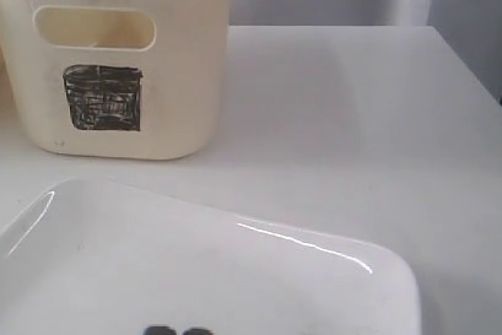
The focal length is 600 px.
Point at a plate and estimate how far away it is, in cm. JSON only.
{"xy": [152, 306], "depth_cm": 34.6}
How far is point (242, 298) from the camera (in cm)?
35.1
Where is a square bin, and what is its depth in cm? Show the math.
Pixel: (111, 60)
Edges: (3, 48), (225, 48)
Span in pixels = 225 − 3 = 222 px
Real span ≈ 15.4 cm
Depth = focal length × real span ÷ span in pixels = 600 × 15.4 ÷ 222 = 41.6 cm
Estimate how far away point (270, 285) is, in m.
0.359
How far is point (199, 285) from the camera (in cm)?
36.0
